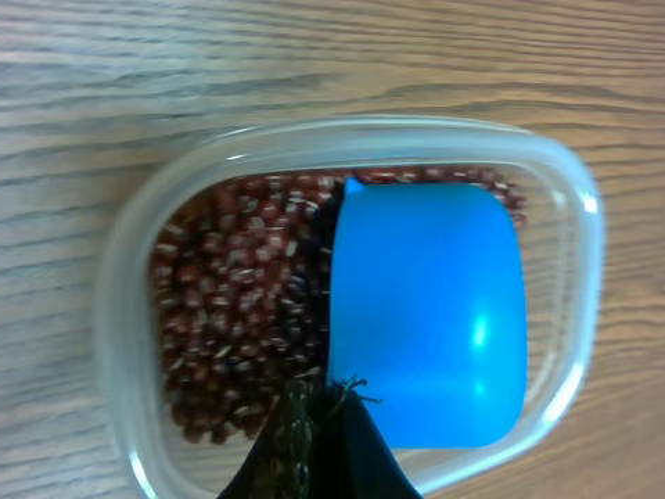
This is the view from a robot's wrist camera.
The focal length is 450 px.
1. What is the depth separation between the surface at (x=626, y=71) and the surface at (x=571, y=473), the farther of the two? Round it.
About 0.05 meters
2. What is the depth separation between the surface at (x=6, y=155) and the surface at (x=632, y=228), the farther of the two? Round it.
About 0.13 meters
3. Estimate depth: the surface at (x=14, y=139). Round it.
About 0.14 meters
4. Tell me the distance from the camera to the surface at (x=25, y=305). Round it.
About 0.16 meters
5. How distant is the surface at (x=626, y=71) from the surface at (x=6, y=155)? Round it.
About 0.29 meters
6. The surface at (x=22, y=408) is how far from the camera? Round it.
About 0.16 meters
